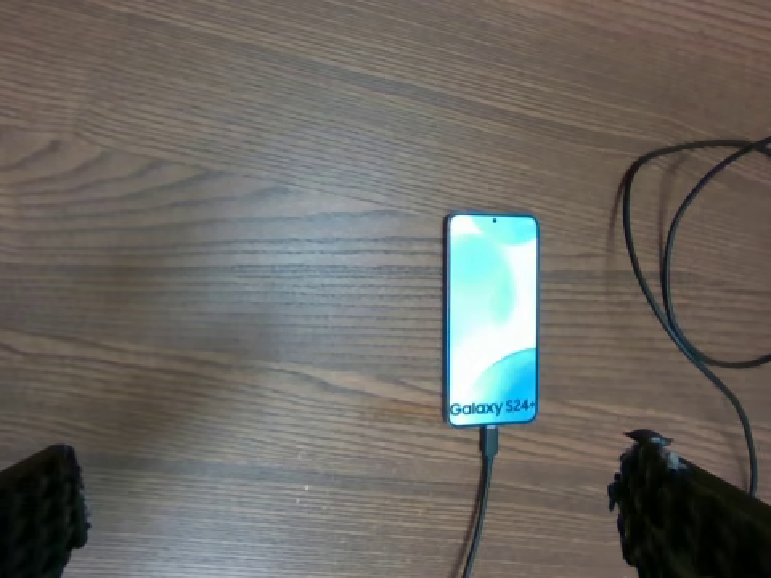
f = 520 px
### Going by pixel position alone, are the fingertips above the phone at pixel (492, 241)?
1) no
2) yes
1)

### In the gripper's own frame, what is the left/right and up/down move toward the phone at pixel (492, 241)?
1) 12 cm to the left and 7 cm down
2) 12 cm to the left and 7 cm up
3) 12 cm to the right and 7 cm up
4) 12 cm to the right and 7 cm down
4)

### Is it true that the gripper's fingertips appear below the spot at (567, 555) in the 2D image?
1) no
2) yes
1)

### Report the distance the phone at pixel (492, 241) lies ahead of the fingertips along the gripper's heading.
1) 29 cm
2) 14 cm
1)

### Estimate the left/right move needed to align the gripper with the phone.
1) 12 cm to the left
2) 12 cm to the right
2)

